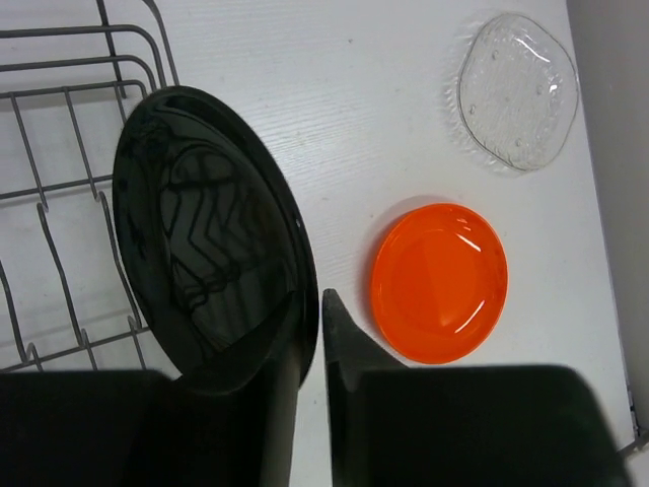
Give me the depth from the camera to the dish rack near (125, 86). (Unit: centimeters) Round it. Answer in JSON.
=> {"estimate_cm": 29}
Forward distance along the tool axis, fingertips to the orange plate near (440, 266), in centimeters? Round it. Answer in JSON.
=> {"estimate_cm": 15}
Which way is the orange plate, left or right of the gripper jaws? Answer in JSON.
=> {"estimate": "right"}
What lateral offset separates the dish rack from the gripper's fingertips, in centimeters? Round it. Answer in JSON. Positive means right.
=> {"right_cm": -14}
